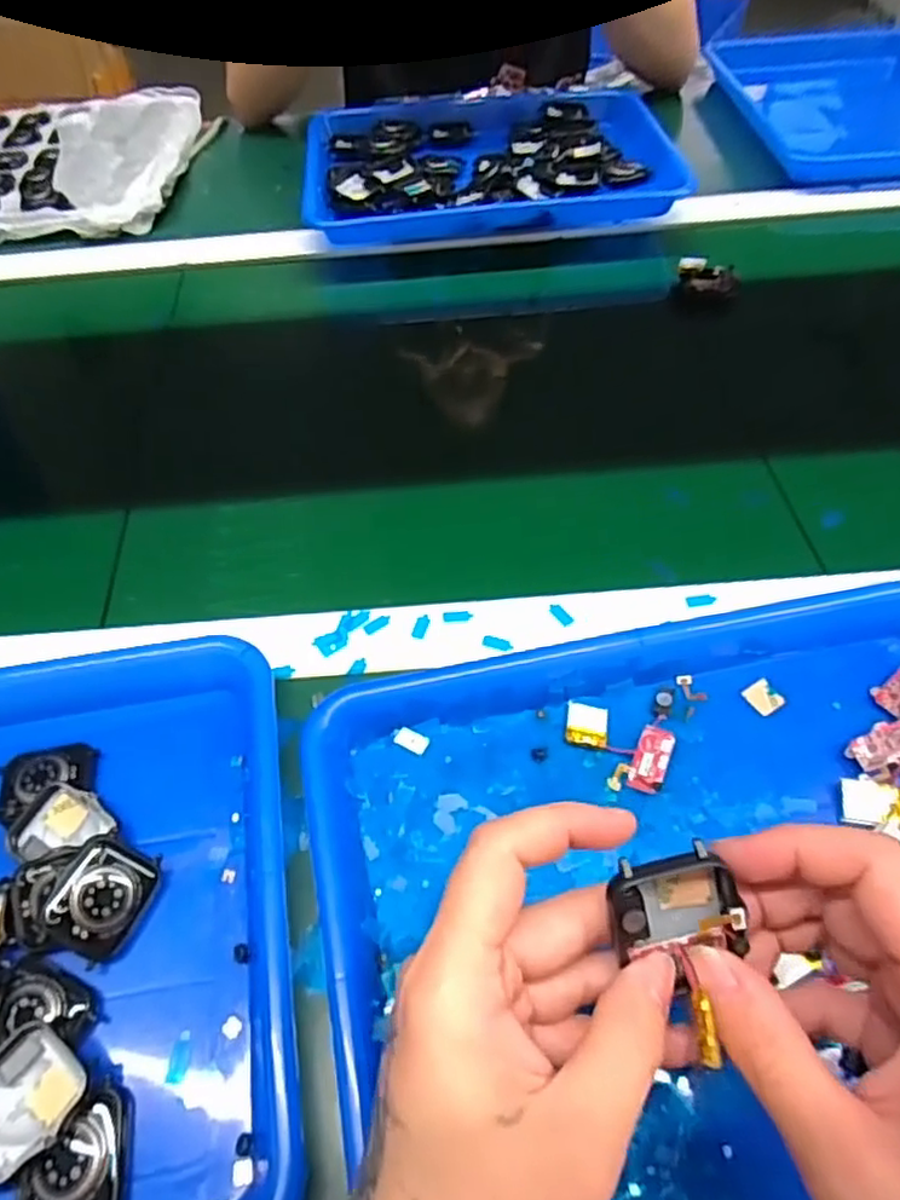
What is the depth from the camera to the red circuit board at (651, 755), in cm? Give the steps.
Edge pixels: (662, 726), (640, 792)
Actual size across the line of sight ≈ 3.2 cm
Size in pixels = sqrt((662 - 640)^2 + (792 - 726)^2) = 70 px
Focal length ≈ 730 px
Distance = focal length * actual size / size in pixels = 730 * 3.2 / 70 = 33.4 cm
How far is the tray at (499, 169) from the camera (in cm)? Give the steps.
Edge pixels: (301, 192), (684, 157)
Actual size across the line of sight ≈ 36.8 cm
Size in pixels = sqrt((684 - 301)^2 + (192 - 157)^2) = 385 px
Distance = focal length * actual size / size in pixels = 730 * 36.8 / 385 = 69.8 cm
